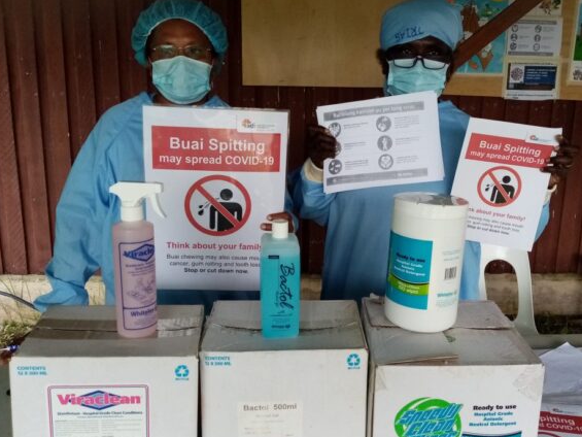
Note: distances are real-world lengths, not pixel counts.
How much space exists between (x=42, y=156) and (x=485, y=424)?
135 inches

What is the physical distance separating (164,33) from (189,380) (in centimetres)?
126

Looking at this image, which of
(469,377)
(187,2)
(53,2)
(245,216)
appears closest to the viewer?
(469,377)

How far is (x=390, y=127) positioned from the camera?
1.50m

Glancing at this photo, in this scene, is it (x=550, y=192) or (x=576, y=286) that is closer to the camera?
(x=550, y=192)

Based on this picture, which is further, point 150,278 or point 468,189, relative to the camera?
point 468,189

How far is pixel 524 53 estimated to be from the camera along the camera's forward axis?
328 cm

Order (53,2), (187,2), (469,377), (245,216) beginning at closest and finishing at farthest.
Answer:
(469,377) → (245,216) → (187,2) → (53,2)

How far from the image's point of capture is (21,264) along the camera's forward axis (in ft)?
12.3

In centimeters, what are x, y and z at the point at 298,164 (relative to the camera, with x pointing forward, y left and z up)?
(351, -5, 38)

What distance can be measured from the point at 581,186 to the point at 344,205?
2.73m

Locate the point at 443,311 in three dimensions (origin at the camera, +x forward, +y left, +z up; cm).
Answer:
(94, -29, -18)

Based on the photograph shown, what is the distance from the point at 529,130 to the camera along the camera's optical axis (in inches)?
57.0

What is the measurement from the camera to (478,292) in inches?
73.1

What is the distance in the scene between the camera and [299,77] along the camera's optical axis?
3.32 metres

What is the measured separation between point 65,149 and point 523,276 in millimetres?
2988

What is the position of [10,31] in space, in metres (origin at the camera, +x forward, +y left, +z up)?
(3.32, 1.79, 1.20)

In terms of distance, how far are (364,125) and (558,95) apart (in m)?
2.54

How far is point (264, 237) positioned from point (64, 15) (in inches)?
121

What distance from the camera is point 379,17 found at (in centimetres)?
320

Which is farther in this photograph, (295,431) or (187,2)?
(187,2)

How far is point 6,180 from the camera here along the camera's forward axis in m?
3.59

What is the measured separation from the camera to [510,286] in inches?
147
